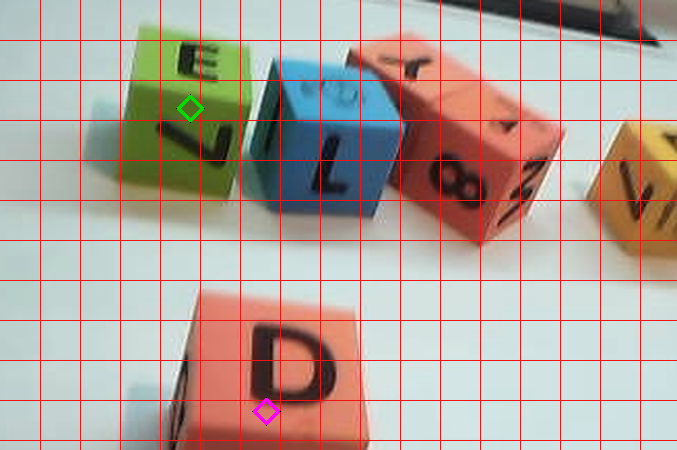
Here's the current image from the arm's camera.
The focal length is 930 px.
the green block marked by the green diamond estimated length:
6.9cm.
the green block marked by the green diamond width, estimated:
4.9cm.
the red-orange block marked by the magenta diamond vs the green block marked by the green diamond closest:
The red-orange block.
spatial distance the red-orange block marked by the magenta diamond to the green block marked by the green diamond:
16.4cm.
